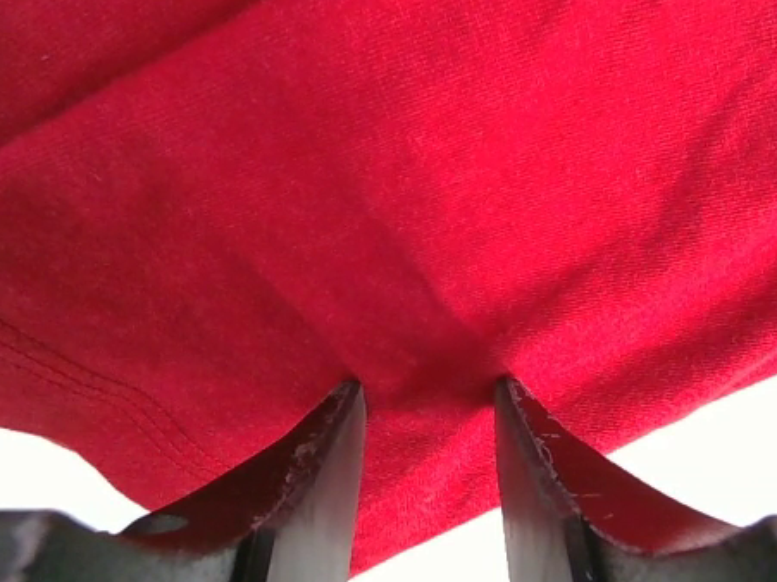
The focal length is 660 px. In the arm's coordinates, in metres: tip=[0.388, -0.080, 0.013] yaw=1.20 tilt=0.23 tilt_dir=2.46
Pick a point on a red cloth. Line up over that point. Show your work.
Red cloth: at (445, 157)
Going straight down, the gripper lands at: (429, 398)
Error right in the picture ~ 0.004 m
Error up in the picture ~ 0.058 m
Picture right, in the arm's axes = (cos(yaw), sin(yaw)) = (cos(1.20), sin(1.20)) = (0.362, 0.932)
Picture up, in the arm's axes = (-sin(yaw), cos(yaw)) = (-0.932, 0.362)
Move = error right * picture right + error up * picture up = 0.004 * (0.362, 0.932) + 0.058 * (-0.932, 0.362) = (-0.053, 0.025) m
New position = tip + move = (0.388, -0.080) + (-0.053, 0.025) = (0.335, -0.055) m
Length of the move = sqrt((-0.053)**2 + 0.025**2) = 0.059 m
Lined up before the move (within 0.02 m)? 0.059 >= 0.02, so no
